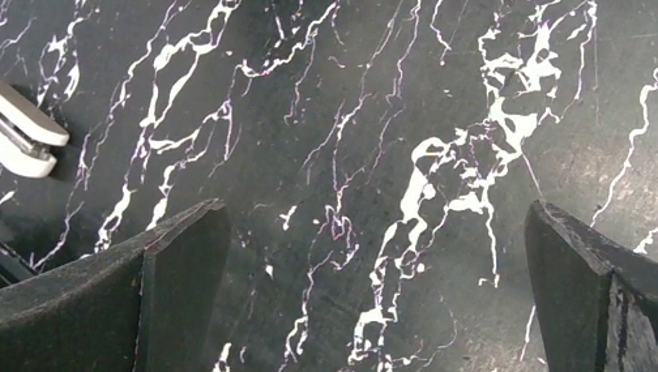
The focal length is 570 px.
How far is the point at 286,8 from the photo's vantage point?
0.383 meters

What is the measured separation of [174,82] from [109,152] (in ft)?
0.237

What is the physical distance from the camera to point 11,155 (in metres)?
0.441

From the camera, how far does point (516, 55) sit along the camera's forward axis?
1.010 ft

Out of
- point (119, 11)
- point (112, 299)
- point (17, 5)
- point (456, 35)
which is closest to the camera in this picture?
point (112, 299)

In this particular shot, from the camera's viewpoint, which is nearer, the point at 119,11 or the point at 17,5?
the point at 119,11

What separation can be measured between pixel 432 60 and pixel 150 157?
0.213 m

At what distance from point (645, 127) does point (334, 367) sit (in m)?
0.218

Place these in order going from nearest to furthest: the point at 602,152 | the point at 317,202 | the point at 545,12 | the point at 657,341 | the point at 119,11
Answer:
the point at 657,341 → the point at 602,152 → the point at 545,12 → the point at 317,202 → the point at 119,11

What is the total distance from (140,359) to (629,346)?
8.0 cm

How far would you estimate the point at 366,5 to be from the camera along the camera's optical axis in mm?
355

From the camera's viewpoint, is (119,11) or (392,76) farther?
(119,11)

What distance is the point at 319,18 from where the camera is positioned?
37.0 centimetres

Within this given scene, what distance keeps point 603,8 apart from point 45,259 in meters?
0.421

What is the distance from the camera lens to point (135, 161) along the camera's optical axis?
1.392 feet

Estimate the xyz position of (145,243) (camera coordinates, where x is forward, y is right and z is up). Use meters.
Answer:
(0.115, -0.035, -0.011)

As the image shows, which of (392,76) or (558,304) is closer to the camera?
(558,304)

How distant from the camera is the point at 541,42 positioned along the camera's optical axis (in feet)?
0.992

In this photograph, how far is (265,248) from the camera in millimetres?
367

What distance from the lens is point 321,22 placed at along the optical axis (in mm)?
368

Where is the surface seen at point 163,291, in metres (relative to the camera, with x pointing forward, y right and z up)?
(0.112, -0.030, -0.020)

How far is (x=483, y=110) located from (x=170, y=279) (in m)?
0.238

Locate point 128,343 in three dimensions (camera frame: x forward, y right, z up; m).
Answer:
(0.100, -0.032, -0.026)
